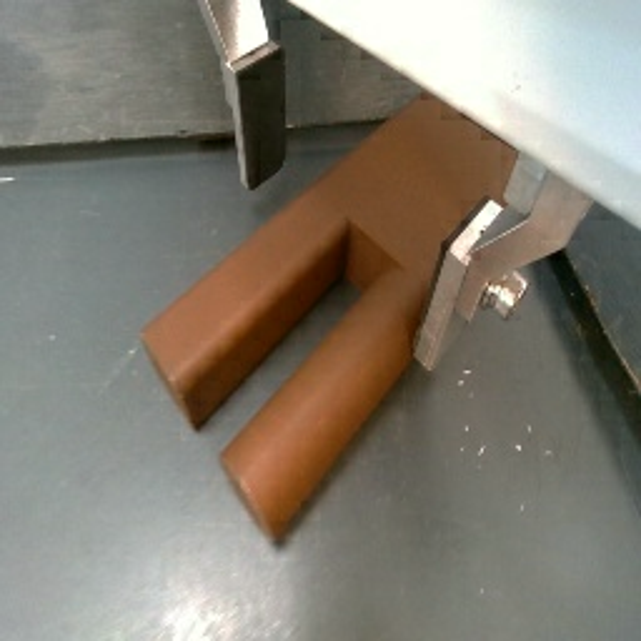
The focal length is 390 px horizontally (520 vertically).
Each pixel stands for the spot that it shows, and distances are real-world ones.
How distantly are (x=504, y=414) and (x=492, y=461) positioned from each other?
1.5cm

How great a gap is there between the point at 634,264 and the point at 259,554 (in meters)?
0.15

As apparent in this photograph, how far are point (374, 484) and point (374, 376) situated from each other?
27 mm

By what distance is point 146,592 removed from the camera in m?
0.11

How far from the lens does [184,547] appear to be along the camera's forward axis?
11.5cm

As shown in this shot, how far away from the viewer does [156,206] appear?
179 mm

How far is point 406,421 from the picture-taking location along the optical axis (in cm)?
13.4

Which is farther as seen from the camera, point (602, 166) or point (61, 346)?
point (61, 346)

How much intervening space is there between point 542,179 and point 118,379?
0.455 ft

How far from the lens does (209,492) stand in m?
0.12

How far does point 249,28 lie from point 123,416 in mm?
116

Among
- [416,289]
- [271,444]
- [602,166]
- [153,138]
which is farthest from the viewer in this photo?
[153,138]

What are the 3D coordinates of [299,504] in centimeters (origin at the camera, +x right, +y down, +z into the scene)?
(-0.4, 3.9, 11.1)

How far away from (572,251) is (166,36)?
0.631 feet

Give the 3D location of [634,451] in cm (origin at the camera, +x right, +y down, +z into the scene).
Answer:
(10.9, 3.3, 13.1)

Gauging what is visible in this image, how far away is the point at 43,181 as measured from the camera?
0.609 ft

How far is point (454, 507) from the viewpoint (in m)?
0.12

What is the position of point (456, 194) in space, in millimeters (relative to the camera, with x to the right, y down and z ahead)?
(61, -41, 166)

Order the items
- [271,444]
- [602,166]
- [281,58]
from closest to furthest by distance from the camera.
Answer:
[602,166], [271,444], [281,58]

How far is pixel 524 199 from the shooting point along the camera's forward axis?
0.324 feet

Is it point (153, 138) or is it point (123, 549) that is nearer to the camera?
point (123, 549)

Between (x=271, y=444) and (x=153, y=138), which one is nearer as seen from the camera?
(x=271, y=444)

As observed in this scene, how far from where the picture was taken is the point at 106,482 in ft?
0.40
